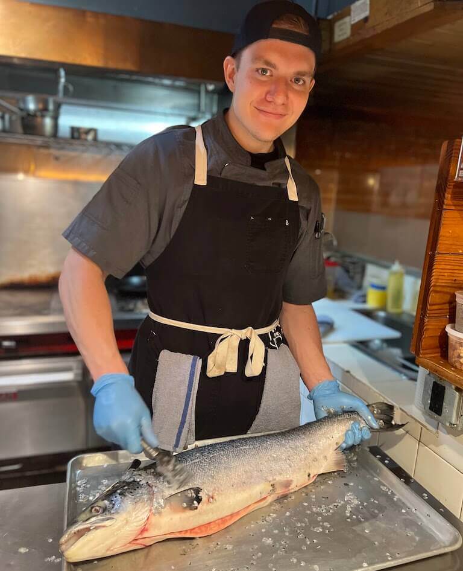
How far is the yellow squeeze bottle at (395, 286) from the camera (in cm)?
276.6
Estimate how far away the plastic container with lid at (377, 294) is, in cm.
287.5
